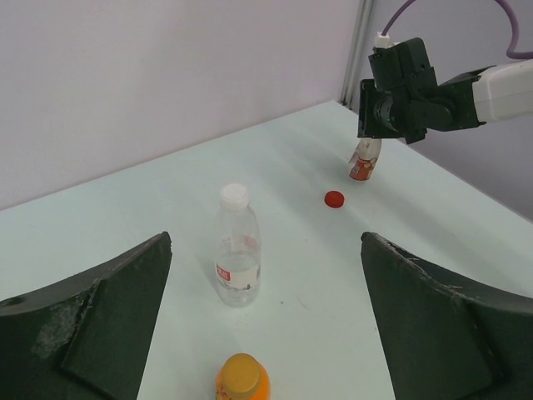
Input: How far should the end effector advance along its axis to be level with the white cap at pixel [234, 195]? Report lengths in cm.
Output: 15.7
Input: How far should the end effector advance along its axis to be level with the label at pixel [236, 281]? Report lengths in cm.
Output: 12.1
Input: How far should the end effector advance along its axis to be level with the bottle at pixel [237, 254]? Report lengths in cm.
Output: 13.1
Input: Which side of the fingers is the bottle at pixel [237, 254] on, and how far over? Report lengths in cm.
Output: 3.8 left
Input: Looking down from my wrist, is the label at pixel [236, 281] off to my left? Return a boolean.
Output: true
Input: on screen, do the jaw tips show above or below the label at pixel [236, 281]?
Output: above
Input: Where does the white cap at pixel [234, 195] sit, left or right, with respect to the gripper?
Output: left
